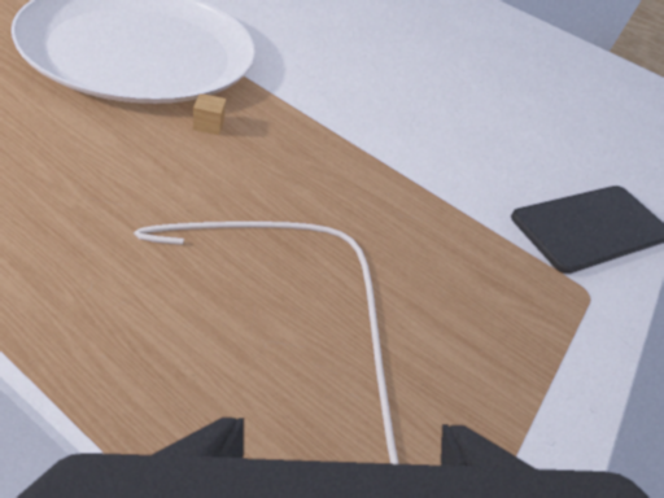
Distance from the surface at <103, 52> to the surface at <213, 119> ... 0.148 meters
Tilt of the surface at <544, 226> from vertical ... 90 degrees
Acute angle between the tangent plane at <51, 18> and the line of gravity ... 70 degrees
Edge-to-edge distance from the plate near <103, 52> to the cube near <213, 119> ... 0.005 meters
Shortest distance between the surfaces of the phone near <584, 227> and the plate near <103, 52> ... 0.273 meters
